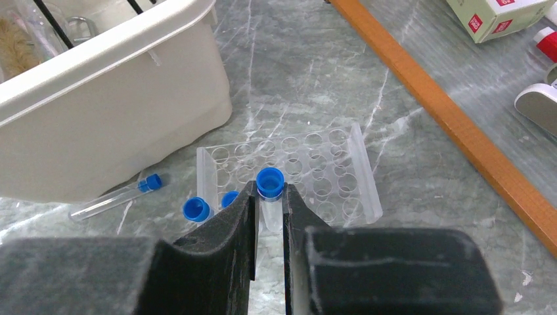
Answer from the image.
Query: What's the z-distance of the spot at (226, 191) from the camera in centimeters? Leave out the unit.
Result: 25.1
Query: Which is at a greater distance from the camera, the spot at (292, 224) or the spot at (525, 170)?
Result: spot at (525, 170)
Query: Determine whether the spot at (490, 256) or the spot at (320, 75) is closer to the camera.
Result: spot at (490, 256)
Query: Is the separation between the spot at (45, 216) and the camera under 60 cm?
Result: Yes
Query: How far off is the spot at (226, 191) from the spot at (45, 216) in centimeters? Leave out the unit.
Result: 17.1
